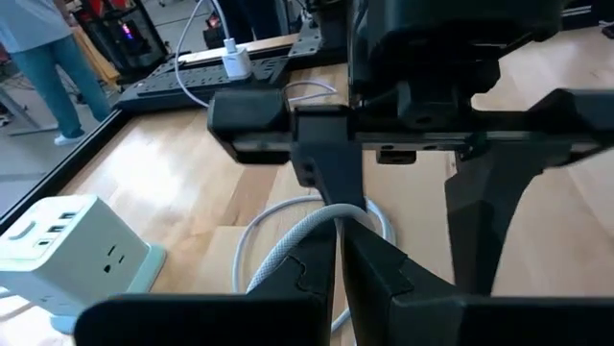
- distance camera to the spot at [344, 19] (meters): 0.47
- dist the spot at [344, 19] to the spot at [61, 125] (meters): 2.85
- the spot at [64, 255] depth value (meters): 0.21
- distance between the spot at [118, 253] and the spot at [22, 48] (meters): 2.65
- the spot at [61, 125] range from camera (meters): 2.46
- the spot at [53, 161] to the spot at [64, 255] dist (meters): 2.89
